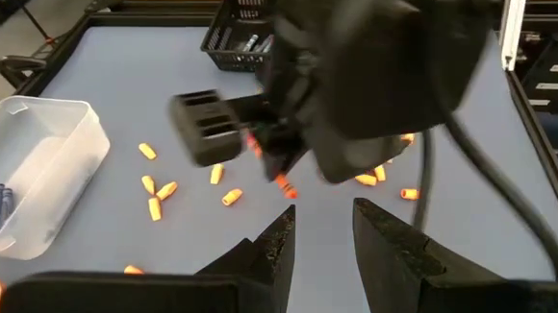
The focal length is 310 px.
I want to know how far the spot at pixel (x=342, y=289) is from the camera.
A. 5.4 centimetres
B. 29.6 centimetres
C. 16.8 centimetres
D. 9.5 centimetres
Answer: B. 29.6 centimetres
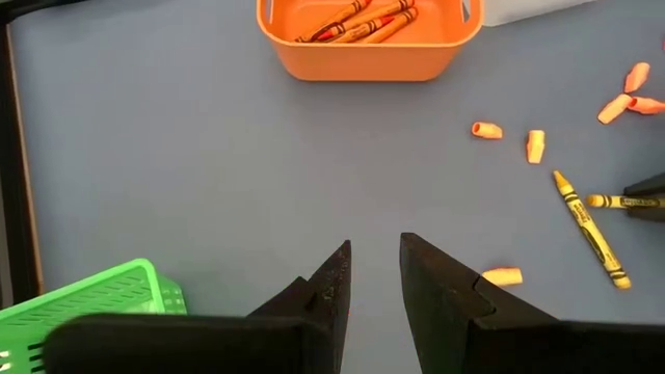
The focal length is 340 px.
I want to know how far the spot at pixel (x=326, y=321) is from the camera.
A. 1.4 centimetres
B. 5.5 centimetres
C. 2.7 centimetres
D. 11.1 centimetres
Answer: B. 5.5 centimetres
